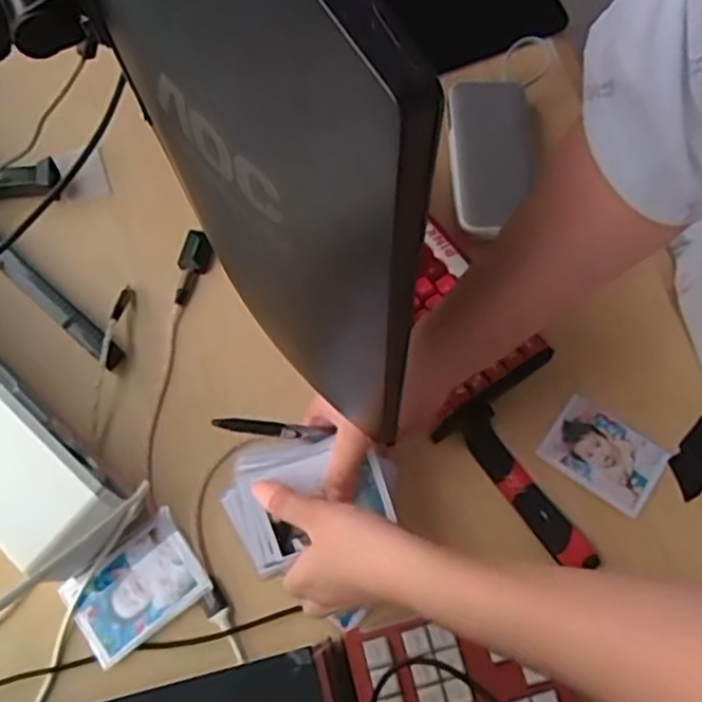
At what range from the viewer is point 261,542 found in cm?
49.7

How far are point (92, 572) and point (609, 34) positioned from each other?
0.496 m

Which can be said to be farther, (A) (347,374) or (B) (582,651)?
(A) (347,374)

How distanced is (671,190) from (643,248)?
0.058 m

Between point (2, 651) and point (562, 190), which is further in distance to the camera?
point (2, 651)

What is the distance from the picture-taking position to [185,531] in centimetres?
53.9

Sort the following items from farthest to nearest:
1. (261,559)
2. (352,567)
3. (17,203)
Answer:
(17,203) > (261,559) > (352,567)

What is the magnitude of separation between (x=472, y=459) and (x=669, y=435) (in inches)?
6.51

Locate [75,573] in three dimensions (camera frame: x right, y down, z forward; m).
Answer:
(-0.205, 0.166, 0.523)

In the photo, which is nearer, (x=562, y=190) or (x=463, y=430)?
(x=562, y=190)

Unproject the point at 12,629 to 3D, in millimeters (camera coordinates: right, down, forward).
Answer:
(-250, 205, 516)

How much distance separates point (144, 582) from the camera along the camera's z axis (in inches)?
20.61

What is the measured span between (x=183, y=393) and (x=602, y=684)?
38.1 centimetres

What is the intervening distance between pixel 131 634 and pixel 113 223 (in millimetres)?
361

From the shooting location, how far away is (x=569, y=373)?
0.593m

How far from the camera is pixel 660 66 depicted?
35.8 centimetres

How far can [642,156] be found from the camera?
0.386m

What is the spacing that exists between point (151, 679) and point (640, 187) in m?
0.457

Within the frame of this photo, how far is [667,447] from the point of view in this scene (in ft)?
1.898

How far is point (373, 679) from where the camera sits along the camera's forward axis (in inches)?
18.66

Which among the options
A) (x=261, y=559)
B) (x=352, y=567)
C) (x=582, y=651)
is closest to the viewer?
(x=582, y=651)

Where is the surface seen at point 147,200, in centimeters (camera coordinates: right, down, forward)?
(-19.3, -14.2, 67.0)

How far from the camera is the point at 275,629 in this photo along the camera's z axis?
20.25 inches
